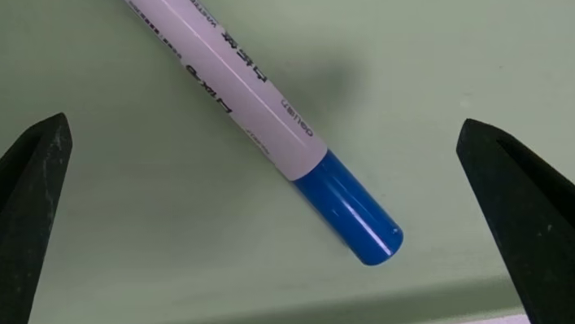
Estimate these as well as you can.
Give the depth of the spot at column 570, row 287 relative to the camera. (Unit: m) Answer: Depth: 0.090 meters.
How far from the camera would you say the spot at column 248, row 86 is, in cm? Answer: I'd say 14.9 centimeters.
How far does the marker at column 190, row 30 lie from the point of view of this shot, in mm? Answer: Looks like 142 millimeters.
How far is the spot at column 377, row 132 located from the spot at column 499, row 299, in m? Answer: I get 0.076 meters.
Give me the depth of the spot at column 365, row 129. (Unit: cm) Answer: Somewhere near 17.3 centimeters.
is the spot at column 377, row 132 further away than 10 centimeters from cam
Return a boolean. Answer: True
